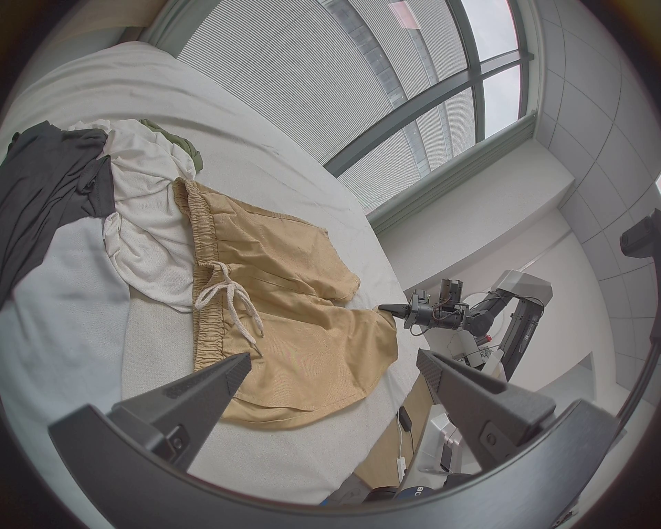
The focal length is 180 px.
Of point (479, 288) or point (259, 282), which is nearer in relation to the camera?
point (259, 282)

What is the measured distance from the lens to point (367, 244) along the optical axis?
3.282ft

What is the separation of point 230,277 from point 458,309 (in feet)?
1.626

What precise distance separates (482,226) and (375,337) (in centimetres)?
209.1

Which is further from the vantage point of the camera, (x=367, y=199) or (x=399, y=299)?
(x=367, y=199)

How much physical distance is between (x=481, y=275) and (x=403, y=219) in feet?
4.776

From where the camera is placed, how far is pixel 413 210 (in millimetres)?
2008

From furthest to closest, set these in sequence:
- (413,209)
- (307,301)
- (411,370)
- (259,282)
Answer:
(413,209) > (411,370) > (307,301) > (259,282)

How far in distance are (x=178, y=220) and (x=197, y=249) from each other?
2.02 inches

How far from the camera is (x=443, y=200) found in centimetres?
188.7

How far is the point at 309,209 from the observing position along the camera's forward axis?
23.62 inches

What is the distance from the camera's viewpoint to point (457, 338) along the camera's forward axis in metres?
2.066

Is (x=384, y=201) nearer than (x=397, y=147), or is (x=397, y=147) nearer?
(x=397, y=147)

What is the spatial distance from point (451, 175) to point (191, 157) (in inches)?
91.55

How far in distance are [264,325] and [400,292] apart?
3.278 feet

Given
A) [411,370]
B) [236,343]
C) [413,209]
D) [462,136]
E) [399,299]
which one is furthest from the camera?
[413,209]

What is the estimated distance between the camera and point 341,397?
28.5 centimetres

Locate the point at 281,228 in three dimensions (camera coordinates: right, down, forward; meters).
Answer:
(-0.116, -0.085, 0.416)

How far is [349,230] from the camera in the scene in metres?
0.853

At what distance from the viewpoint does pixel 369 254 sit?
36.35 inches

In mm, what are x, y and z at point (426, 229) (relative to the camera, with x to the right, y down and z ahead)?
(1172, -412, 1964)

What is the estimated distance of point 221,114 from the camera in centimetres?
43.6

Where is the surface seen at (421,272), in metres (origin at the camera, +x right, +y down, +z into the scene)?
(1.069, 0.103, 1.926)
